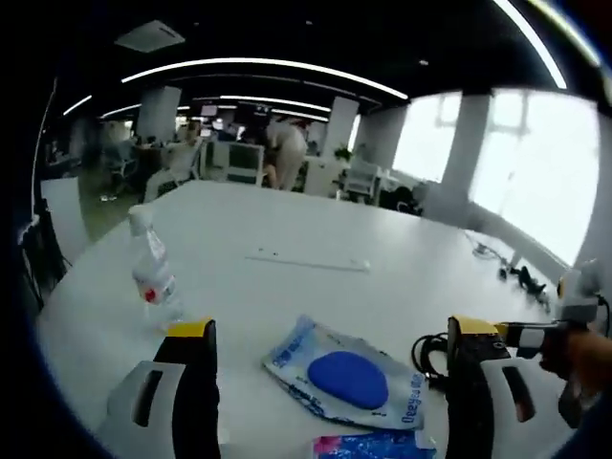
[INFO] 3D dist point (x=376, y=79) to point (x=299, y=249): 4.38m
[INFO] 3D dist point (x=327, y=178) to point (x=431, y=244): 2.62m
[INFO] 3D dist point (x=411, y=169) to point (x=273, y=295): 3.98m
[INFO] point (x=273, y=295) depth: 0.34m
[INFO] farthest of point (x=411, y=169) and point (x=431, y=244): point (x=411, y=169)
